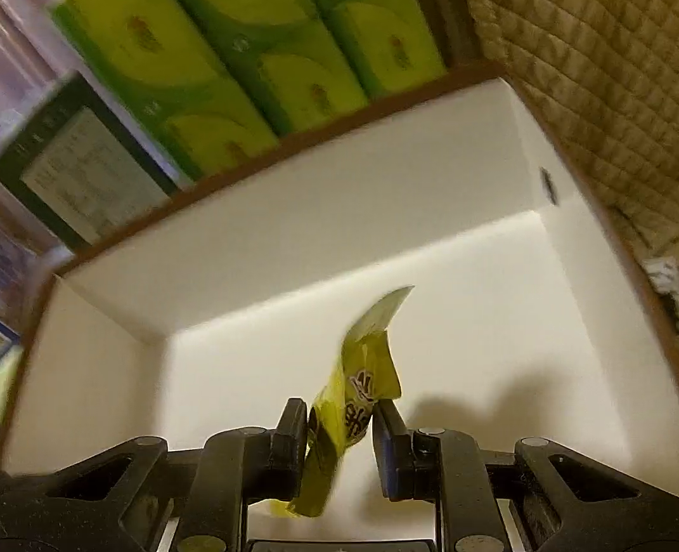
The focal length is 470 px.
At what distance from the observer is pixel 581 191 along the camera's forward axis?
0.160 m

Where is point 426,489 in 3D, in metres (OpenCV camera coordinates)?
(0.018, 0.043, 0.089)

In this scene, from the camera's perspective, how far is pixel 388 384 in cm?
12.9

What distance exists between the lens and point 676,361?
10.7 cm

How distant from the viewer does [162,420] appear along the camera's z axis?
0.329 meters

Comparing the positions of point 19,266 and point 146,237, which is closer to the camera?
point 146,237

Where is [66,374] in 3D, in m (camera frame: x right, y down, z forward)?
(-0.195, 0.068, 0.295)

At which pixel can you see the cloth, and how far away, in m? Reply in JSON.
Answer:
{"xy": [614, 4], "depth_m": 0.366}

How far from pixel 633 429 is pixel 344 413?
0.138 meters

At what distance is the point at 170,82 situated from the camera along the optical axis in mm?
315

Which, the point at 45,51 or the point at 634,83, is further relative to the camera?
the point at 45,51

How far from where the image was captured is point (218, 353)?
0.344 m

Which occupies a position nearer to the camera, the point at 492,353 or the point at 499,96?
the point at 499,96

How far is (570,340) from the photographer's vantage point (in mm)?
233

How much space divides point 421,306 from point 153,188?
311mm

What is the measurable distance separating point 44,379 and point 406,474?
0.287 metres

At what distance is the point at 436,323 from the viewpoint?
27.8cm

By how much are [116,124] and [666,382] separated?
461mm
